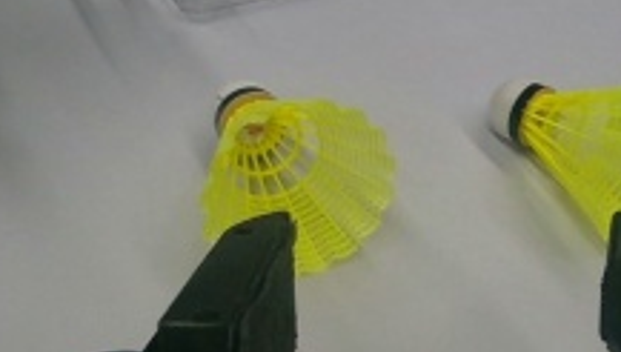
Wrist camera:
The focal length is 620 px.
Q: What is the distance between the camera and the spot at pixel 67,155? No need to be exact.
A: 252 millimeters
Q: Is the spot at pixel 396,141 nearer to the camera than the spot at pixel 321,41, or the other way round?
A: the spot at pixel 396,141
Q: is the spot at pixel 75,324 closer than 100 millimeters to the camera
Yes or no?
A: no
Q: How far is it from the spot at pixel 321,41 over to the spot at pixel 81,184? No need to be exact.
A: 132 millimeters
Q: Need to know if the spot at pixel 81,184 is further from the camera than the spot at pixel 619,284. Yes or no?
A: yes
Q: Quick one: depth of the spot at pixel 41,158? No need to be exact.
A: 251 millimeters
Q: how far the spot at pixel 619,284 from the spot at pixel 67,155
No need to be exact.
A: 216 millimeters
